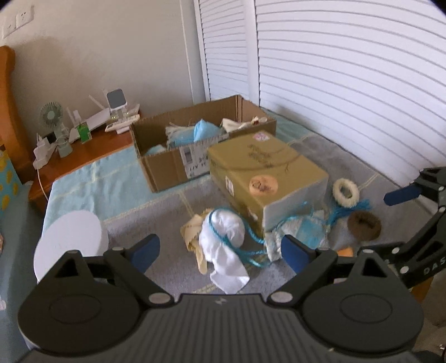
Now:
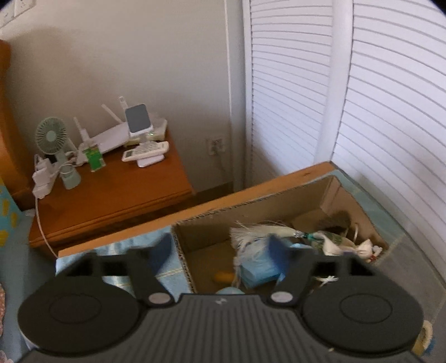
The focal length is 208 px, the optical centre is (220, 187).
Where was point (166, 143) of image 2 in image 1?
[138, 115]
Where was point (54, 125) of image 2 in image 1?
[53, 107]
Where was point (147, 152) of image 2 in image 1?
[124, 122]
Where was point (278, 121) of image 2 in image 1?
[226, 94]
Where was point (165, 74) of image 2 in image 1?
[137, 69]
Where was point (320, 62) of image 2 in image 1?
[244, 39]
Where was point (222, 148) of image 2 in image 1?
hidden
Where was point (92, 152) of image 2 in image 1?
[82, 127]
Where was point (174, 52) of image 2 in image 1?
[143, 51]
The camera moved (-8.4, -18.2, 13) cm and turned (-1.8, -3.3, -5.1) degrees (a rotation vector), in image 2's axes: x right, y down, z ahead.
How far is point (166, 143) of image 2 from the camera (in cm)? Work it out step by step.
Same point in image 1: (138, 115)
Lens distortion: too large to triangulate
Depth ≈ 55.3 cm
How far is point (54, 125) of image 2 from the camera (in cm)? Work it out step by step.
Same point in image 1: (53, 107)
Lens distortion: too large to triangulate
Depth ≈ 40.3 cm
